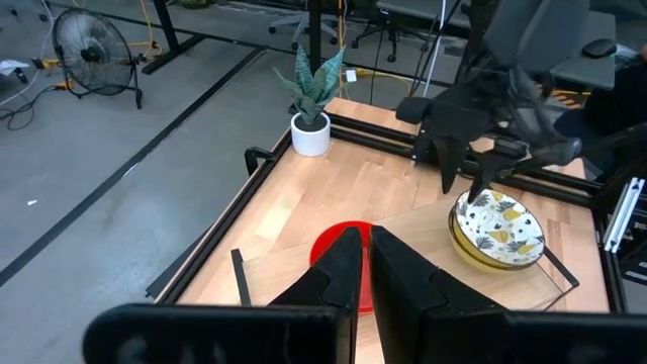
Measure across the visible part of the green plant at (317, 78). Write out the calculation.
Real size ~ 13.4 cm
Edge pixels: (291, 94), (341, 65)
Size in pixels = sqrt((341 - 291)**2 + (94 - 65)**2) = 58 px
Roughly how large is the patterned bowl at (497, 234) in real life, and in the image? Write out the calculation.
Real size ~ 12.5 cm
Edge pixels: (450, 230), (541, 230)
Size in pixels = 541 - 450 = 91 px
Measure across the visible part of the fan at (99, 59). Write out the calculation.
Real size ~ 48.9 cm
Edge pixels: (60, 63), (131, 56)
Size in pixels = sqrt((131 - 60)**2 + (63 - 56)**2) = 71 px
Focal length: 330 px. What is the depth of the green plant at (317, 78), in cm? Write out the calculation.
Depth = focal length * real size / size in pixels = 330 * 13.4 / 58 = 76.2 cm
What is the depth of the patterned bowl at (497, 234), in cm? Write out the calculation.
Depth = focal length * real size / size in pixels = 330 * 12.5 / 91 = 45.3 cm
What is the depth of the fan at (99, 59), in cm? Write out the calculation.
Depth = focal length * real size / size in pixels = 330 * 48.9 / 71 = 227.3 cm
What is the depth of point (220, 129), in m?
2.237
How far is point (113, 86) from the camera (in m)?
2.454
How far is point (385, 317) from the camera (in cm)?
7.1
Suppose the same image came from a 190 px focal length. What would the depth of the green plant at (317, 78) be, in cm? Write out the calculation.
Depth = focal length * real size / size in pixels = 190 * 13.4 / 58 = 43.9 cm
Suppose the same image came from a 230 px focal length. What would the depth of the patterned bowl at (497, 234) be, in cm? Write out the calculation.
Depth = focal length * real size / size in pixels = 230 * 12.5 / 91 = 31.6 cm
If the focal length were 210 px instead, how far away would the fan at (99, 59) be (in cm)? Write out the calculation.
Depth = focal length * real size / size in pixels = 210 * 48.9 / 71 = 144.6 cm
